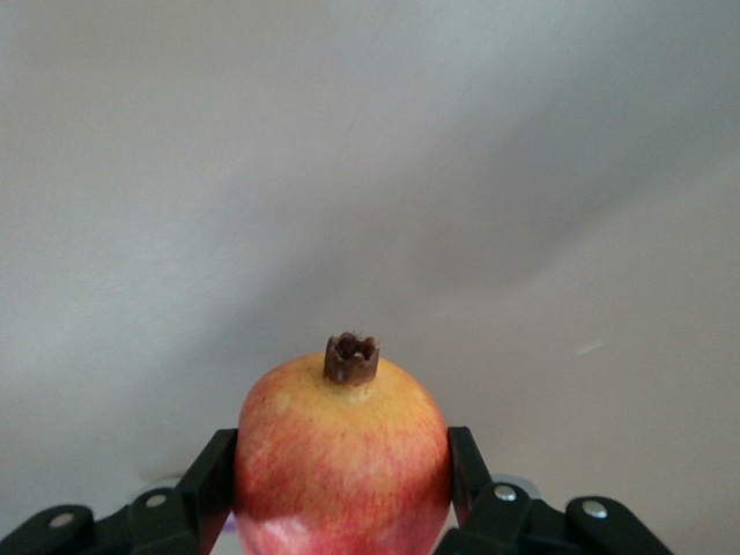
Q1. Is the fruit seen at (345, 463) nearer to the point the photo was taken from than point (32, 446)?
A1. Yep.

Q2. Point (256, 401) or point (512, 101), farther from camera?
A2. point (512, 101)

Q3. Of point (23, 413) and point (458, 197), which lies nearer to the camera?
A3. point (458, 197)

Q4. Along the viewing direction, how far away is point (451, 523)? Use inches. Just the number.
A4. 7.1

